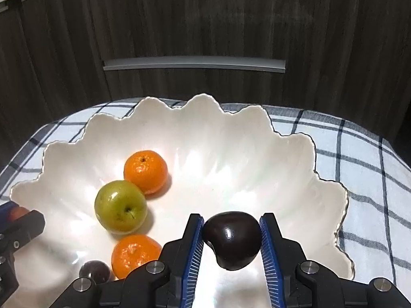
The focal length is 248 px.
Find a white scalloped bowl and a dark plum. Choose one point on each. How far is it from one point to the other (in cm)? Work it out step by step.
White scalloped bowl: at (211, 126), depth ≈ 26.1 cm
Dark plum: at (233, 240), depth ≈ 10.6 cm
Difference in the image plane ≈ 7.1 cm
Depth difference = 26.1 - 10.6 = 15.5 cm
Total distance = √(difference in the image plane² + depth difference²) = √(7.1² + 15.5²) = 17.0 cm
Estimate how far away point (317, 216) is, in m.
0.17
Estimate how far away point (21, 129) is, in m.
0.72
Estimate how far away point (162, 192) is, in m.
0.24
